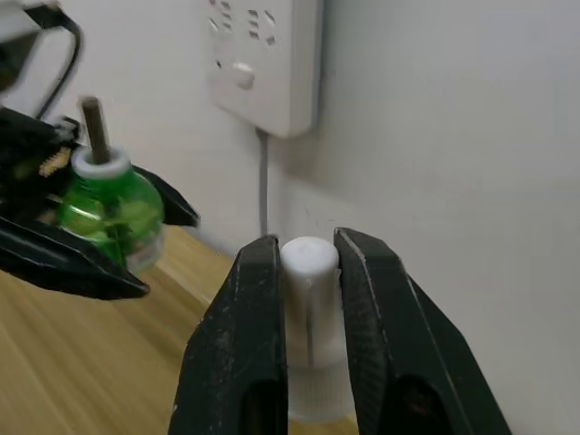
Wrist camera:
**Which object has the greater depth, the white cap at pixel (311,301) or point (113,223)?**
Point (113,223).

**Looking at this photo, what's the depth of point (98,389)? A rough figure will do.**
36 centimetres.

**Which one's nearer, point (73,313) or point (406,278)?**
Point (406,278).

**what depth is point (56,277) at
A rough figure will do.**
15 centimetres.

